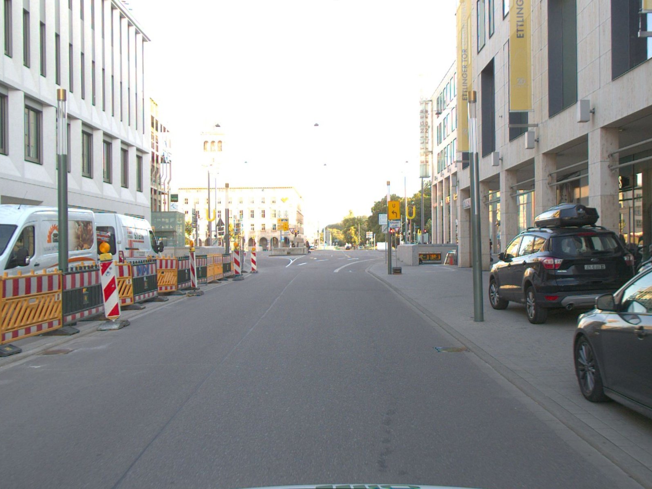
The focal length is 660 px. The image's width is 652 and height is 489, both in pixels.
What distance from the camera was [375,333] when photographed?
11.8m

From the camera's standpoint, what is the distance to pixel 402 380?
770 cm

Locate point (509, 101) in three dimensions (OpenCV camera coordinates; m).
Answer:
(6.43, -4.76, 22.88)

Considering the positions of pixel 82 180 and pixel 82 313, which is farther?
pixel 82 180

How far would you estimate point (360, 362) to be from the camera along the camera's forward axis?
349 inches

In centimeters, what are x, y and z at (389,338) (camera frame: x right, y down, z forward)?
(108, 152, 1114)

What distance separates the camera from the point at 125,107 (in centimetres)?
3413

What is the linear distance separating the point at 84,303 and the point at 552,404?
9.19 m

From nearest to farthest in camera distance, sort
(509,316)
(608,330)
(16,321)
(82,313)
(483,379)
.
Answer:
(608,330) < (483,379) < (16,321) < (82,313) < (509,316)

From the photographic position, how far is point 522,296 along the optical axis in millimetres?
12985

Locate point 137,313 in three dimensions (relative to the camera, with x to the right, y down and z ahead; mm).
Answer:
(-4474, 1555, 15663)

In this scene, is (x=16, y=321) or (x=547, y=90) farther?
(x=547, y=90)

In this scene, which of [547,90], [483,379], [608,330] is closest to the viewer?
[608,330]

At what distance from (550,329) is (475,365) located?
11.1 ft

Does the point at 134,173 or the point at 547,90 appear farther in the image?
the point at 134,173

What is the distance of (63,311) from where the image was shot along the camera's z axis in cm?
1165

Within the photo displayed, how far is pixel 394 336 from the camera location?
1142cm

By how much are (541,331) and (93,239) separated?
38.9ft

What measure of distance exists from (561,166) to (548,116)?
13.6 feet

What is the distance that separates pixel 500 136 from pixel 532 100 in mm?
5172

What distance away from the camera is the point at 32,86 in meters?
23.6

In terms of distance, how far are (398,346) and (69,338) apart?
5.73 m

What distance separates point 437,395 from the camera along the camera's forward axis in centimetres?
705
